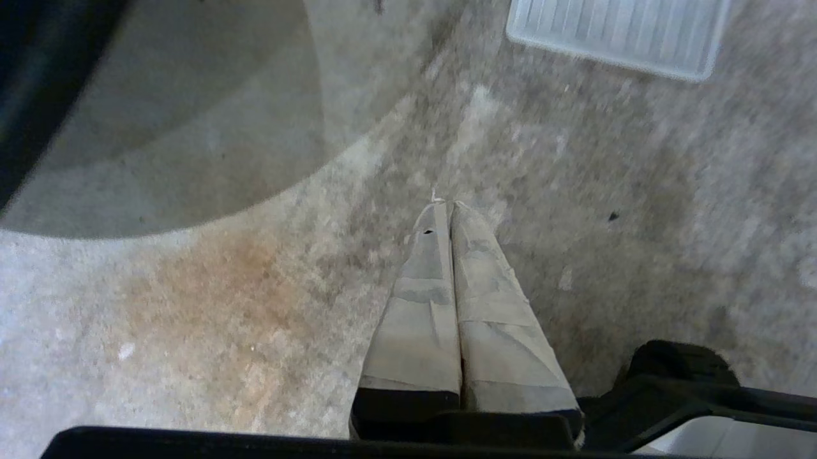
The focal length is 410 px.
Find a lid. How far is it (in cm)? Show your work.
Position in the image: (616, 29)
Edges: (512, 41), (720, 41)
Span in the image = 720 − 512 = 208 px
True span ≈ 27.4 cm
Depth = focal length × true span / span in the image = 410 × 27.4 / 208 = 54.0 cm
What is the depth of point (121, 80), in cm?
54.7
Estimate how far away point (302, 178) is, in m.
0.553
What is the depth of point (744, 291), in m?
0.560
